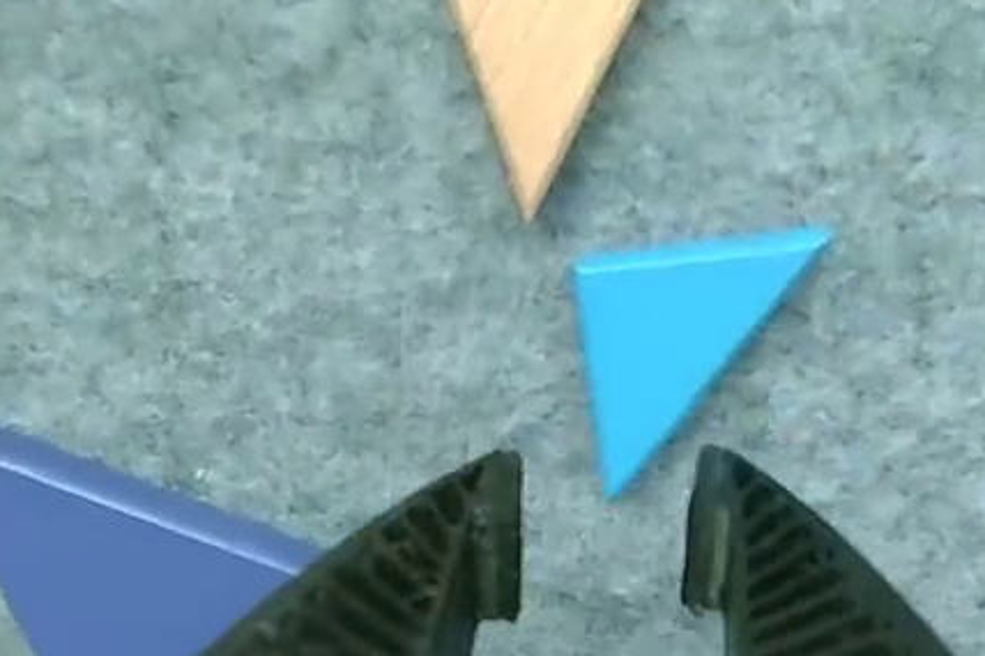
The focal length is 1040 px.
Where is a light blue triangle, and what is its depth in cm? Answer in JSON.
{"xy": [666, 316], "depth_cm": 13.7}
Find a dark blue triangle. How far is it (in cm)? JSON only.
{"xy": [123, 574], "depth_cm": 14.5}
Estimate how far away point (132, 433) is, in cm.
15.1
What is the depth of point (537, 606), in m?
0.154
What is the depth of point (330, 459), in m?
0.151
